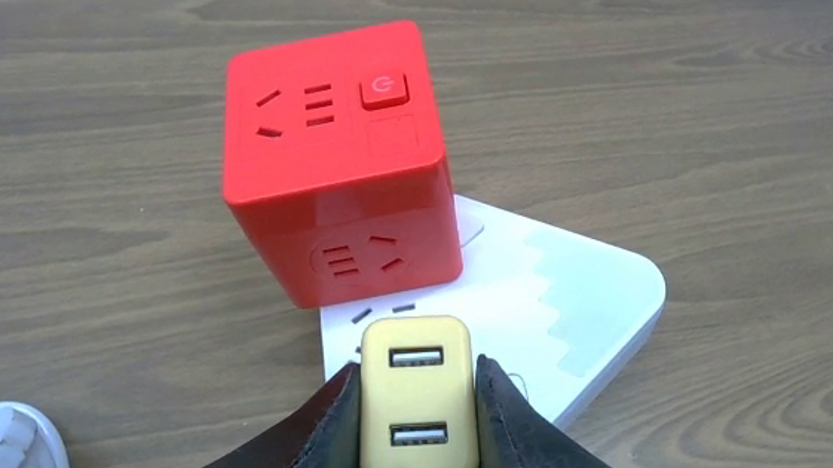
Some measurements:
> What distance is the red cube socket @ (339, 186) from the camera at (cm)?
14
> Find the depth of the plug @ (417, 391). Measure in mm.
120
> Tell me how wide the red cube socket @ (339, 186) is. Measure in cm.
5
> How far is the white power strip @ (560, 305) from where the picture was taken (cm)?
18
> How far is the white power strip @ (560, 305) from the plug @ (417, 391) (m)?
0.07
